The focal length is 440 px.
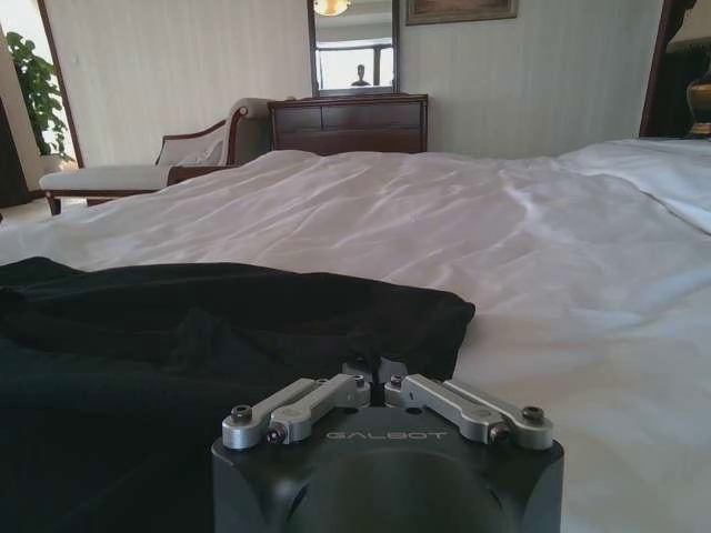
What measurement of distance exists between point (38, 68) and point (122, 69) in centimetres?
164.3

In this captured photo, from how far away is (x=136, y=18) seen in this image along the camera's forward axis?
3.582m

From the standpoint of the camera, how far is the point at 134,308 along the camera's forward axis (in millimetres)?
391

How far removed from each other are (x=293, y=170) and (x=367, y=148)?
6.311 ft

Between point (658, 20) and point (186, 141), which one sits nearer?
point (658, 20)

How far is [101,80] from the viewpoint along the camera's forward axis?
3806mm

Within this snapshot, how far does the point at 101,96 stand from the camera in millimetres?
3853

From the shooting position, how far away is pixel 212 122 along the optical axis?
3776 millimetres

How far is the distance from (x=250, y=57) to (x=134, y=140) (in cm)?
134.0

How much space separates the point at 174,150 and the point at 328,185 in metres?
3.230

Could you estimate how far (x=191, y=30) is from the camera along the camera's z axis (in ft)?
11.620

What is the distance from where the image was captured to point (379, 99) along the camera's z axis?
303.7 cm

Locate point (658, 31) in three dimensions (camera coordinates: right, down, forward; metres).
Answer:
(2.090, -1.623, 2.935)

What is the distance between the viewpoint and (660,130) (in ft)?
9.908

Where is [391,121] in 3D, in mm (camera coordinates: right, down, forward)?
(290, -1050, 3071)

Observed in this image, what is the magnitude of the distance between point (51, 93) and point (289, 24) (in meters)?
3.059

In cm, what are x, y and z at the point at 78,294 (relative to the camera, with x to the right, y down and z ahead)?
(-24.7, 2.2, 39.3)

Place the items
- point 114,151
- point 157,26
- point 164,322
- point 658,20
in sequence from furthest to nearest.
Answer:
point 114,151, point 157,26, point 658,20, point 164,322

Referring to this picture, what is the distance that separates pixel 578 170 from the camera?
4.104 ft

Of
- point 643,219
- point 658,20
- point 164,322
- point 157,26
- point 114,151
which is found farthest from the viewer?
point 114,151

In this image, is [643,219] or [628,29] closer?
[643,219]

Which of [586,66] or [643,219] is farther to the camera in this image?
[586,66]

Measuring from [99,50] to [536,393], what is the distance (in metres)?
4.566
